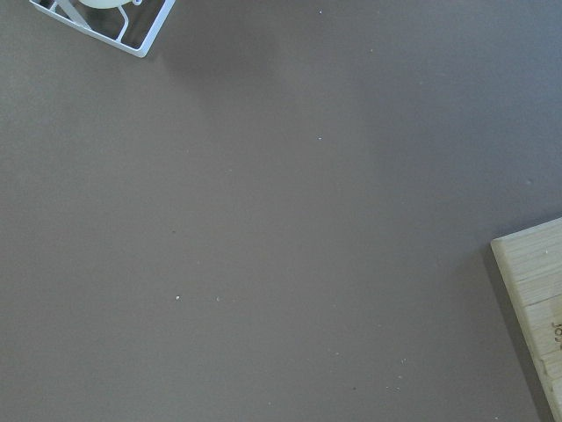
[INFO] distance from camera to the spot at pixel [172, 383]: 14.6 inches
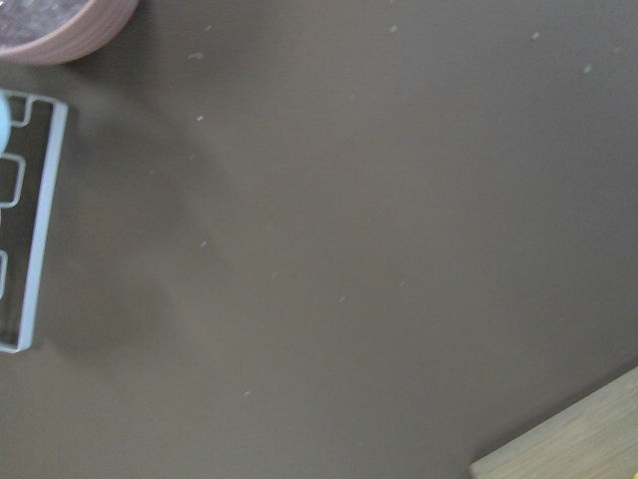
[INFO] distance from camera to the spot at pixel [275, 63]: 15.4 inches
